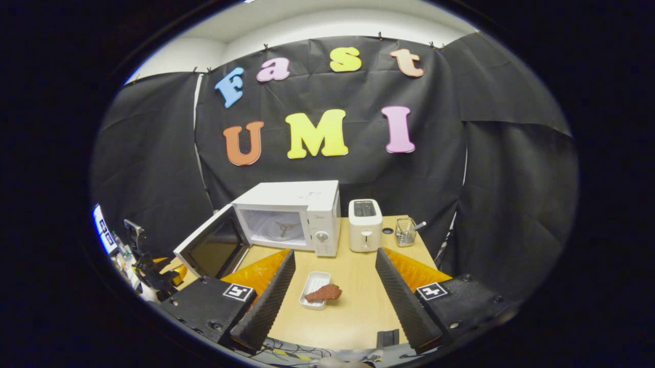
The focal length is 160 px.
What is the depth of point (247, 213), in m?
0.64
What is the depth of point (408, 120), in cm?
78.4
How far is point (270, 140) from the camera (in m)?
0.91
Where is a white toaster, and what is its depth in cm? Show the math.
Pixel: (365, 225)
Opposite edges: (349, 226), (382, 224)
Span in the image = √((382 − 349)² + (226 − 224)²) = 33 px
Actual span ≈ 11.7 cm
Depth = focal length × actual span / span in the image = 160 × 11.7 / 33 = 56.7 cm
